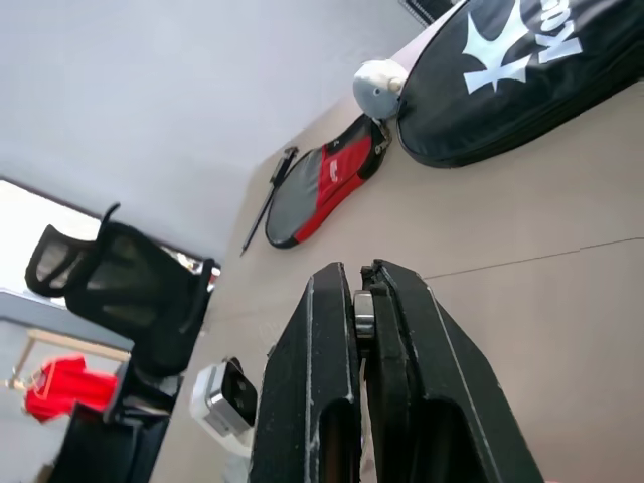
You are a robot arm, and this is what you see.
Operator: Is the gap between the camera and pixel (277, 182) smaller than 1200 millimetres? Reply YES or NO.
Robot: YES
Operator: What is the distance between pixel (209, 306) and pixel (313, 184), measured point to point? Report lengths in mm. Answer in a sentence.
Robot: distance from pixel (209, 306) to pixel (313, 184) is roughly 385 millimetres
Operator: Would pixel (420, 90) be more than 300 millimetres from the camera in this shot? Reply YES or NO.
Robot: YES
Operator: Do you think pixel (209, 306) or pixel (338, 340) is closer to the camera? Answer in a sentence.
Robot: In the comparison between pixel (209, 306) and pixel (338, 340), the closer to the camera is pixel (338, 340).
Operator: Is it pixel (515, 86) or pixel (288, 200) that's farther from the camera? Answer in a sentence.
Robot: Comparing how far pixel (515, 86) and pixel (288, 200) are from the camera, the farther is pixel (288, 200).
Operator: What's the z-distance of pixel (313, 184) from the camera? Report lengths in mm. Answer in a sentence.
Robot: The z-distance from the camera to pixel (313, 184) is 599 millimetres.
